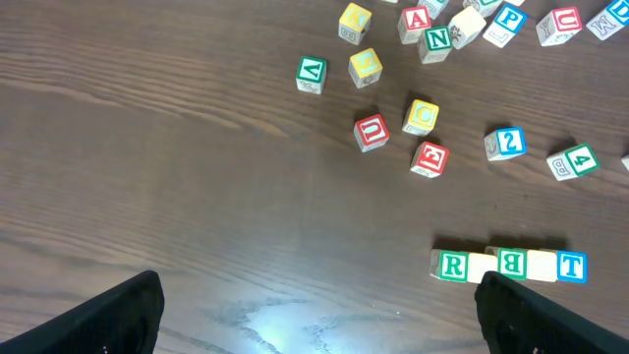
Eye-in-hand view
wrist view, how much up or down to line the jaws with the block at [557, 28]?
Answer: 6.6cm up
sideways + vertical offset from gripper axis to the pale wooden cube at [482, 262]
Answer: 17.3cm right, 15.3cm down
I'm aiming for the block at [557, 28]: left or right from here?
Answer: right
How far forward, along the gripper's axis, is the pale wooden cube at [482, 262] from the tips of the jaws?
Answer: 18.8cm
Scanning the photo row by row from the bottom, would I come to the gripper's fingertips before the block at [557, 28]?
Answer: yes
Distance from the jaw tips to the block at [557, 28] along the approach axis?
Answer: 33.7cm
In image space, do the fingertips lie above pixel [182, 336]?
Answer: yes
